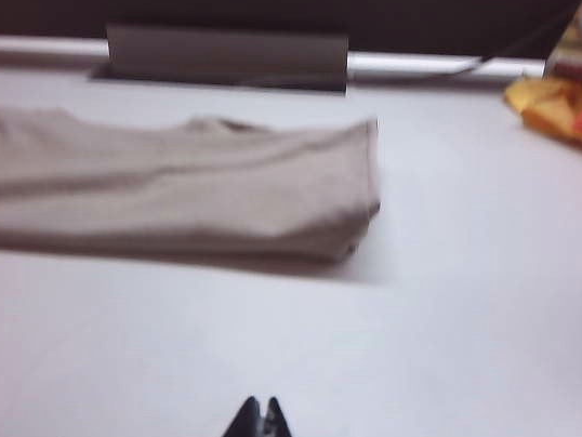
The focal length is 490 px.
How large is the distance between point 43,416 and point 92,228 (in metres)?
0.162

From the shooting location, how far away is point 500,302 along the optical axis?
330 mm

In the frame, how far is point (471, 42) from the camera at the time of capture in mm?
727

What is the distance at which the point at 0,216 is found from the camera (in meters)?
0.398

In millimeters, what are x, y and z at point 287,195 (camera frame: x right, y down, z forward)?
(-3, -19, 403)

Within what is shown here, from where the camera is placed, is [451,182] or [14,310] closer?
[14,310]

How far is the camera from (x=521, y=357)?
0.290 meters

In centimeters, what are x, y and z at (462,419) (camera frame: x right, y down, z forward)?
(8.9, 10.4, 25.5)

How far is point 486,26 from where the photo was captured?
2.329 feet

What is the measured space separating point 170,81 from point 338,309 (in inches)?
20.90

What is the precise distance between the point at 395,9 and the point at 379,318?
0.539m

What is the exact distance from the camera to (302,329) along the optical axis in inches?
12.19

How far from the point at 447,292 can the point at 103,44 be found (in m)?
0.691

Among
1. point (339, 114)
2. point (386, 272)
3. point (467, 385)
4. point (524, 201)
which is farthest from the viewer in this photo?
point (339, 114)

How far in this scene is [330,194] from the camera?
38.6 centimetres

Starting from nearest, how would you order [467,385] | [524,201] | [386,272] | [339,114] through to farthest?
1. [467,385]
2. [386,272]
3. [524,201]
4. [339,114]

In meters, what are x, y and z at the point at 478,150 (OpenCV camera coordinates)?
(0.205, -0.074, 0.534)

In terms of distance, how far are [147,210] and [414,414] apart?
0.862ft

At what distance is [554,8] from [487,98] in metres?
0.161

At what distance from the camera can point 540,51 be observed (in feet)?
2.388

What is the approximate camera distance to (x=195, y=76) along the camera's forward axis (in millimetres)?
759

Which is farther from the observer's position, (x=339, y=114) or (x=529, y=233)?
(x=339, y=114)

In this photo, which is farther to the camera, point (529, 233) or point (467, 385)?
point (529, 233)
